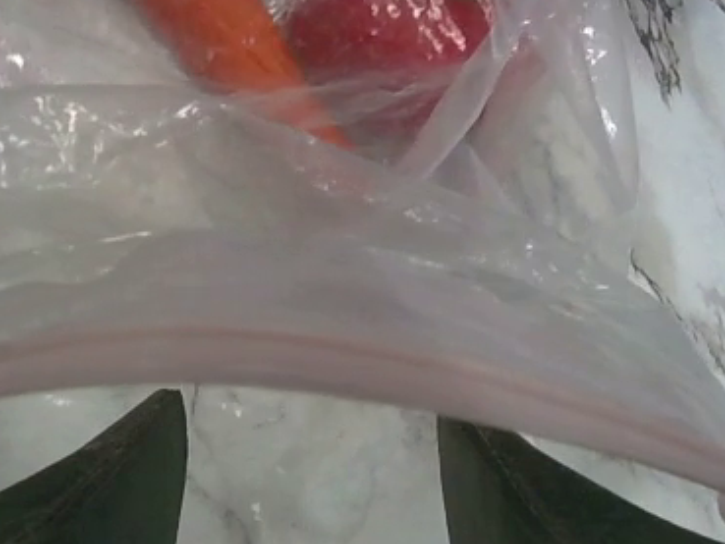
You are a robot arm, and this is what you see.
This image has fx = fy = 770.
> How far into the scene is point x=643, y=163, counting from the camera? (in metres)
~0.285 m
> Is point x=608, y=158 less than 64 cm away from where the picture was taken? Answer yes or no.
Yes
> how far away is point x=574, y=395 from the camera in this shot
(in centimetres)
~25.2 cm
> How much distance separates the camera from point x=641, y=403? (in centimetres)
~25.9 cm
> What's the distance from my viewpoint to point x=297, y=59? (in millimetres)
~241 mm
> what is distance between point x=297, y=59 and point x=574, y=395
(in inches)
~5.5 in
